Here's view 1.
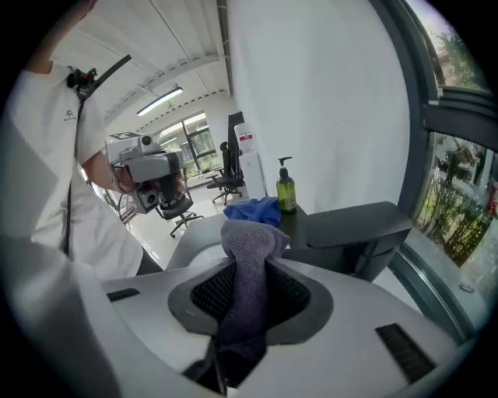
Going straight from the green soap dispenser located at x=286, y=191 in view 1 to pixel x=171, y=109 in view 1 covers 481.5 centimetres.
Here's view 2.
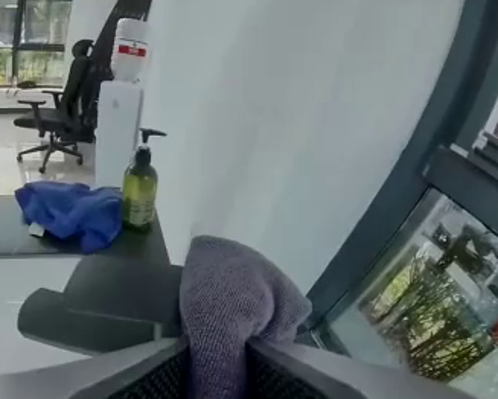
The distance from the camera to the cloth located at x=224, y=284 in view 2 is 10.4 centimetres.
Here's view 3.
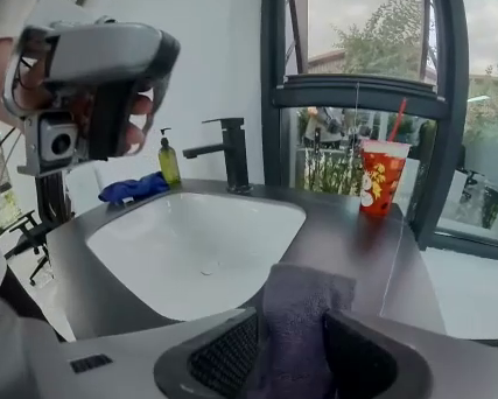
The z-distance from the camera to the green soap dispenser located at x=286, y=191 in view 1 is 36.3 centimetres.
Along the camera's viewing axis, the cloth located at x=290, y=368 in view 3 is 7.5 centimetres out.
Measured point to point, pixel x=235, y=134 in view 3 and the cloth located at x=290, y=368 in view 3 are 43.0 centimetres apart.
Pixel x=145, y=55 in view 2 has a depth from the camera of 140.1 centimetres.
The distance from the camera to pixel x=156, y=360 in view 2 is 7.0 centimetres.
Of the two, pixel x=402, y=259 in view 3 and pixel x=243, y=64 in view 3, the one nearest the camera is pixel x=402, y=259 in view 3.
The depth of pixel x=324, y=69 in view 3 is 66.6 centimetres.
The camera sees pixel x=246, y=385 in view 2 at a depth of 8.5 centimetres.
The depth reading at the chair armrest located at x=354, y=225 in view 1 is 7.6 centimetres.
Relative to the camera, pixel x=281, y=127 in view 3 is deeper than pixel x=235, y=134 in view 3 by 46.1 centimetres.
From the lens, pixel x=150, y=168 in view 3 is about 96.3 centimetres away.
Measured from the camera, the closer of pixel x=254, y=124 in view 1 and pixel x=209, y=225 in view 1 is pixel x=209, y=225 in view 1.
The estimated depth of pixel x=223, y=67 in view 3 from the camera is 55.0 centimetres.
